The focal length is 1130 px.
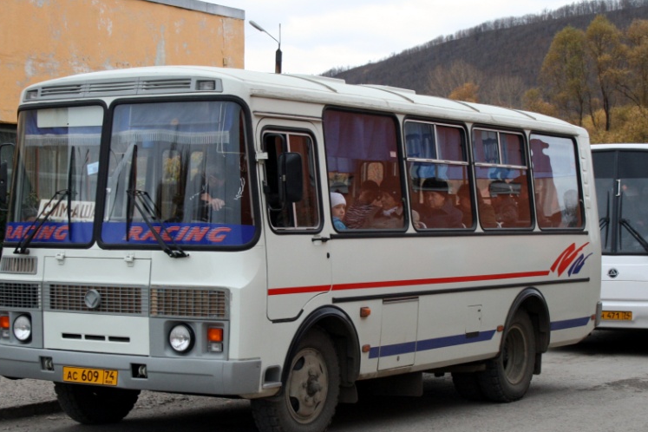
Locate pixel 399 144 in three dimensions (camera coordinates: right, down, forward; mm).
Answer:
(677, -642, 10107)

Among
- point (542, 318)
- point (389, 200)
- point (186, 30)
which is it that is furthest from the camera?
point (186, 30)

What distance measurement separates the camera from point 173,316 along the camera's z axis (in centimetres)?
809

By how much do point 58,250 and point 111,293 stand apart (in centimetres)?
64

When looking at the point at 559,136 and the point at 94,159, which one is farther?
the point at 559,136

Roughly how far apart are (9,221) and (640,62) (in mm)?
66078

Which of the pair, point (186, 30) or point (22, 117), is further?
point (186, 30)

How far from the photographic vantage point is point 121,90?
856cm

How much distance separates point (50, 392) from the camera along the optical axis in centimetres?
1097

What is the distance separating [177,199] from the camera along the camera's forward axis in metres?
8.24

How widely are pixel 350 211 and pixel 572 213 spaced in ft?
14.7

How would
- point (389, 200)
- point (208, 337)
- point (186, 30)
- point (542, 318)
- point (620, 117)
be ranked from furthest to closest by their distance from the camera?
1. point (620, 117)
2. point (186, 30)
3. point (542, 318)
4. point (389, 200)
5. point (208, 337)

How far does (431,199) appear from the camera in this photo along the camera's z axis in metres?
10.4

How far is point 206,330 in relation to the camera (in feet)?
26.2

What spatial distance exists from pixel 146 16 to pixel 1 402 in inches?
458

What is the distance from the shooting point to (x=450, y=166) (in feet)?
35.5

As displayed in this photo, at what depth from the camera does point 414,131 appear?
10.4 metres

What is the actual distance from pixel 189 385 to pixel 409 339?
2.60 meters

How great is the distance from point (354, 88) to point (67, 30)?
34.0 feet

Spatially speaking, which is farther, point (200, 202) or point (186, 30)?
point (186, 30)

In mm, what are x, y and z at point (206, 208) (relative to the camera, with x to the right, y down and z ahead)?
(-850, -53, 8163)

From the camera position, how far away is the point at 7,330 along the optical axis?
895cm

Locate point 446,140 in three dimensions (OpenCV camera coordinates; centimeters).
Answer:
(118, -73, 1084)
